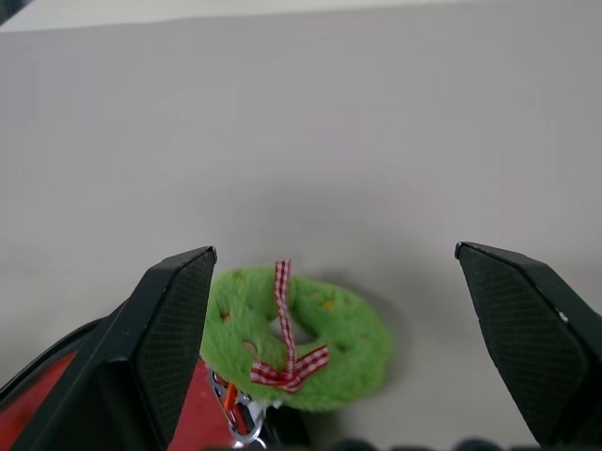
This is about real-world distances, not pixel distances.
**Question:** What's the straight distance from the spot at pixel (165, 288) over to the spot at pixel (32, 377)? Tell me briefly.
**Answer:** The distance is about 180 millimeters.

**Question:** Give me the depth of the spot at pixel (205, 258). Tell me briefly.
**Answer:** Approximately 96 millimeters.

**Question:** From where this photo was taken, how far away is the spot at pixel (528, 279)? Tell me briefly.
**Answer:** It's about 74 millimeters away.

